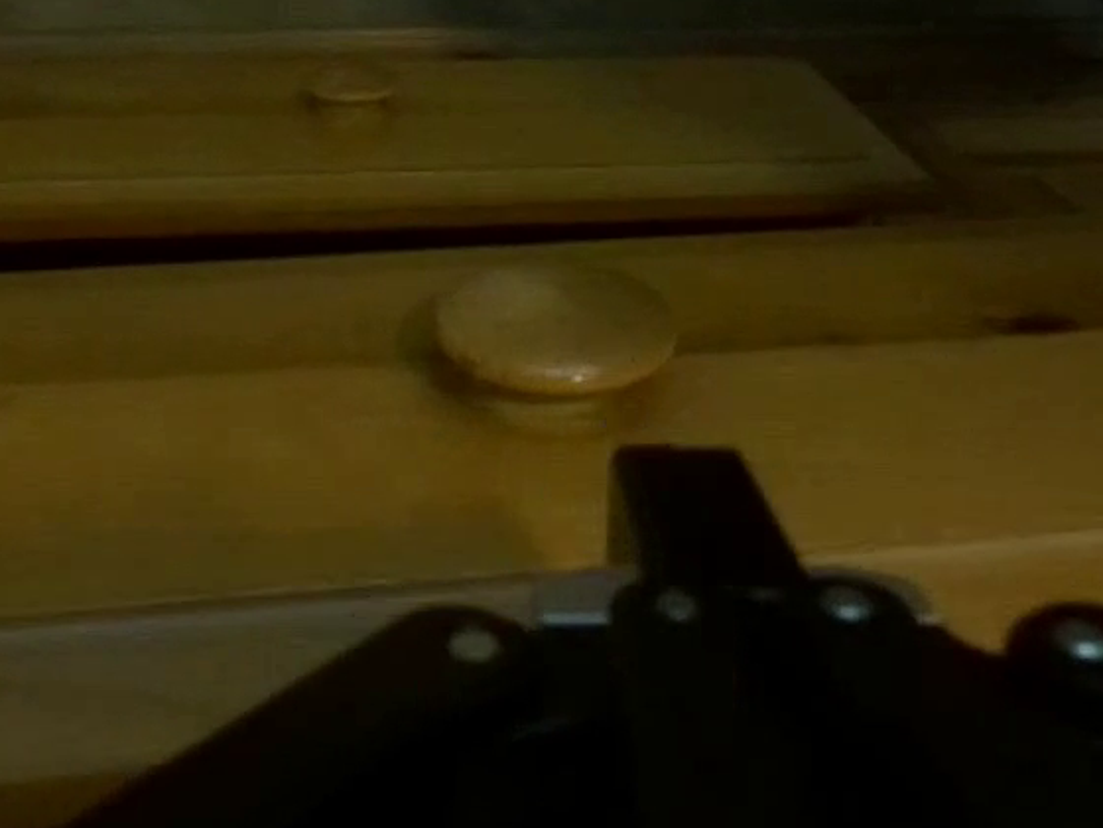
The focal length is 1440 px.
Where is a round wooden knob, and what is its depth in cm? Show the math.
Pixel: (552, 332)
Edges: (436, 332), (674, 332)
Size in the image = 674 - 436 = 238 px
Real size ≈ 4.3 cm
Depth = focal length × real size / size in the image = 1440 × 4.3 / 238 = 26.0 cm
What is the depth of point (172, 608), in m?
0.222
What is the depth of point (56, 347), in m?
0.283
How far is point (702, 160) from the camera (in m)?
0.673
